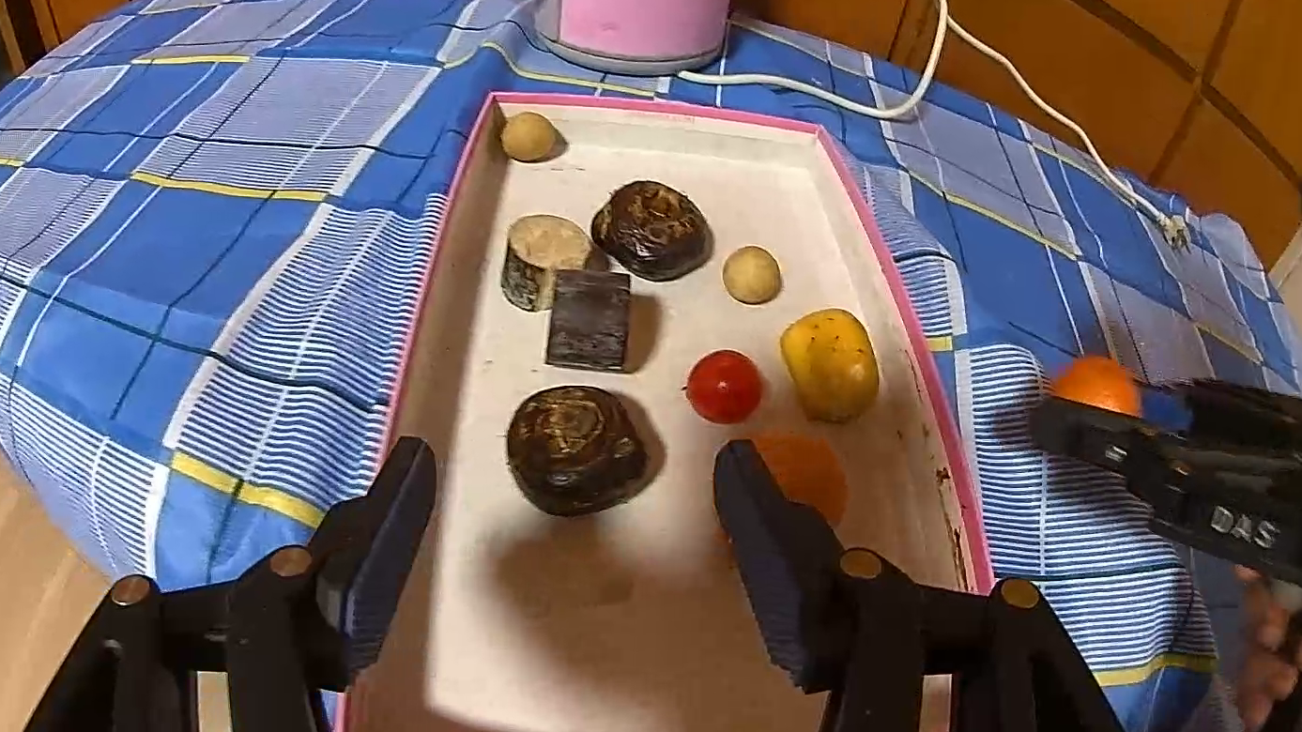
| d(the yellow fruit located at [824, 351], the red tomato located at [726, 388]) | 5 centimeters |
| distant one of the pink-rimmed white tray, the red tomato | The red tomato |
